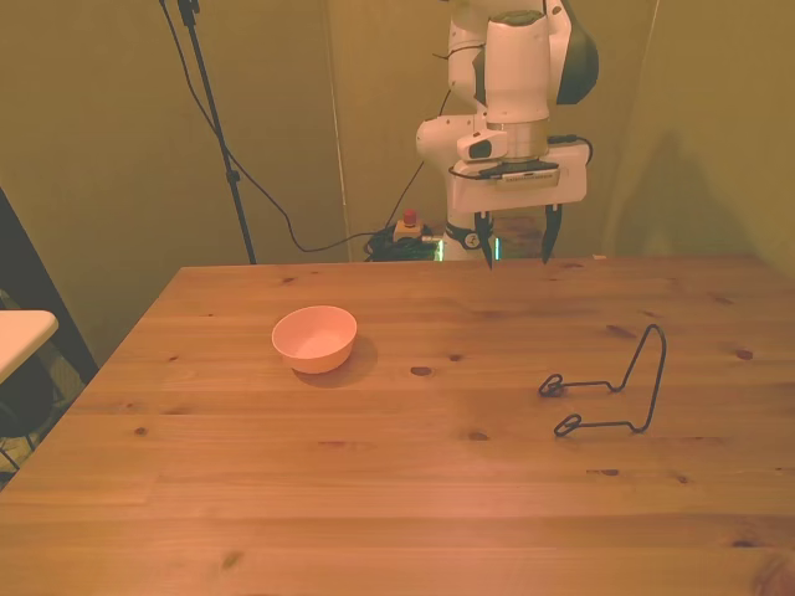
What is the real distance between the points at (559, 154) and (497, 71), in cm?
14.6
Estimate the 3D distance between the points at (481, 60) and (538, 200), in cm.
21.2
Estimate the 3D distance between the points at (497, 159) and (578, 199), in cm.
14.1
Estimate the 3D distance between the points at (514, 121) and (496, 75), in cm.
6.2
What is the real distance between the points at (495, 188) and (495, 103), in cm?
11.5
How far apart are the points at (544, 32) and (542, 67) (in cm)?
4.0
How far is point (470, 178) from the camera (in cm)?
70.6
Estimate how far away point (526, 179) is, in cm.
70.9
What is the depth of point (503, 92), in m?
0.637
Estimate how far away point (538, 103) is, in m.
0.643
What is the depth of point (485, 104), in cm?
71.0
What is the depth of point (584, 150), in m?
0.700
